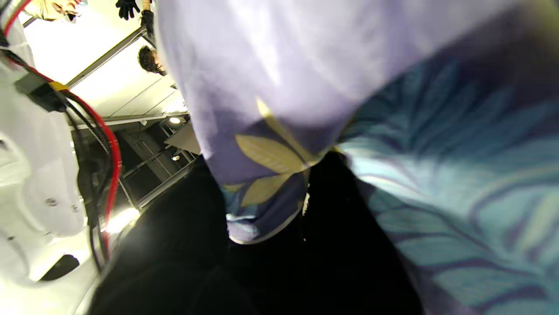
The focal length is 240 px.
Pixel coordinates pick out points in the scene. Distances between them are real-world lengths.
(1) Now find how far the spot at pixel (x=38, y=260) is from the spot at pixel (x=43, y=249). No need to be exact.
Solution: Roughly 7mm
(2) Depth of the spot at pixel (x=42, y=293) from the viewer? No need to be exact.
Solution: Roughly 154mm
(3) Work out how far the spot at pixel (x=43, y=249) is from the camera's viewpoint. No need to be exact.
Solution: Roughly 158mm
